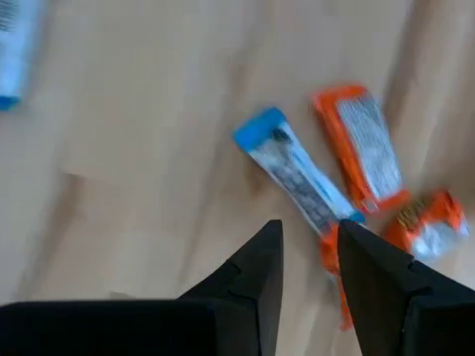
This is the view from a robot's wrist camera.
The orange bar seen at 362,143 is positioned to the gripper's right.
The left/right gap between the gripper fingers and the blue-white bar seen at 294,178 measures 0.005 metres left.
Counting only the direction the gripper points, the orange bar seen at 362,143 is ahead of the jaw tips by 0.103 metres.
